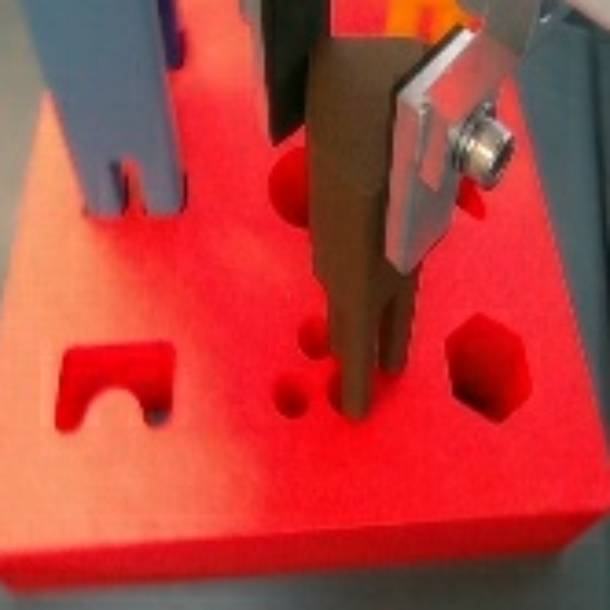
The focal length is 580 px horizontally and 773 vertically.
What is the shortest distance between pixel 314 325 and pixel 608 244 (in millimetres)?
185

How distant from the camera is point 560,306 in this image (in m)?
0.237

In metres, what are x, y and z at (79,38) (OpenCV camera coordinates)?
(-0.073, -0.065, 0.185)

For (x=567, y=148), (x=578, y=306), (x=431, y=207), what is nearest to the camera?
(x=431, y=207)

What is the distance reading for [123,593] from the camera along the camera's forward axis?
235 millimetres

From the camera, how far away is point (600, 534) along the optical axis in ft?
0.822

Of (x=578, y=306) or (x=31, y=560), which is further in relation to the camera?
(x=578, y=306)

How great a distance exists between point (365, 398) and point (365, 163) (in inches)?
3.35

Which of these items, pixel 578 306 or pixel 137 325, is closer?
pixel 137 325

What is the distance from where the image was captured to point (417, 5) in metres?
0.271

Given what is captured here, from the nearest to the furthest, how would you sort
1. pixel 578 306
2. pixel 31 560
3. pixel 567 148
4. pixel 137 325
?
1. pixel 31 560
2. pixel 137 325
3. pixel 578 306
4. pixel 567 148

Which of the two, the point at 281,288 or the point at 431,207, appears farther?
the point at 281,288

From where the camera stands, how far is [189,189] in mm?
252

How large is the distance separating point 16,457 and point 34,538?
23mm

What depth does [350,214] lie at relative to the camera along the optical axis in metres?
0.144

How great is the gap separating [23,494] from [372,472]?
120 mm

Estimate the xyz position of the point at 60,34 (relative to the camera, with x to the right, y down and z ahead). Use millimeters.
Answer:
(-79, -66, 184)

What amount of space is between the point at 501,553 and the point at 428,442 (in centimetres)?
6.3

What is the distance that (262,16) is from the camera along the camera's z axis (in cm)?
13.9

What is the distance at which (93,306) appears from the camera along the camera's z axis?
0.227m

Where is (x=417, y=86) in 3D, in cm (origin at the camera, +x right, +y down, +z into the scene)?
(2.2, -3.2, 11.1)

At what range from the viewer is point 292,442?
209mm

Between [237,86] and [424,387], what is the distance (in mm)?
142
